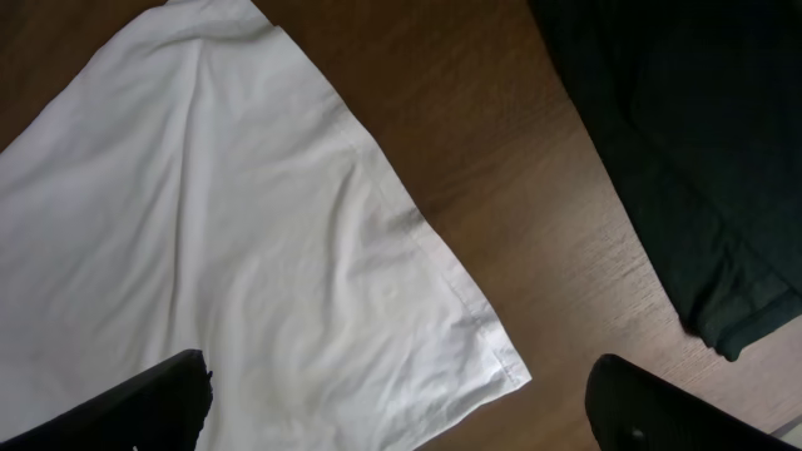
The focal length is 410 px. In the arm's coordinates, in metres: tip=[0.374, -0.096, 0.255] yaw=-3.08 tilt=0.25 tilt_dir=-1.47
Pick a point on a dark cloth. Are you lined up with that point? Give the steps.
Dark cloth: at (681, 68)
Where the gripper would land: (401, 210)
Error right in the picture ~ 0.222 m
Error up in the picture ~ 0.119 m
Picture right, in the arm's axes = (cos(yaw), sin(yaw)) = (cos(-3.08), sin(-3.08)) = (-0.998, -0.062)
Picture up, in the arm's axes = (-sin(yaw), cos(yaw)) = (0.062, -0.998)
Move = error right * picture right + error up * picture up = 0.222 * (-0.998, -0.062) + 0.119 * (0.062, -0.998) = (-0.214, -0.133) m
Target = tip + move = (0.374, -0.096) + (-0.214, -0.133) = (0.160, -0.229) m
Length of the move = sqrt((-0.214)**2 + (-0.133)**2) = 0.252 m
Lined up (within 0.02 m)? 0.252 >= 0.02, so no
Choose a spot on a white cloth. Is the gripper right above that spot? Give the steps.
White cloth: at (216, 231)
Where the gripper would land: (401, 210)
Error right in the picture ~ -0.164 m
Error up in the picture ~ -0.021 m
Picture right, in the arm's axes = (cos(yaw), sin(yaw)) = (cos(-3.08), sin(-3.08)) = (-0.998, -0.062)
Picture up, in the arm's axes = (-sin(yaw), cos(yaw)) = (0.062, -0.998)
Move = error right * picture right + error up * picture up = -0.164 * (-0.998, -0.062) + (-0.021) * (0.062, -0.998) = (0.162, 0.031) m
Target = tip + move = (0.374, -0.096) + (0.162, 0.031) = (0.536, -0.065) m
Length of the move = sqrt(0.162**2 + 0.031**2) = 0.165 m
Lined up (within 0.02 m)? 0.165 >= 0.02, so no
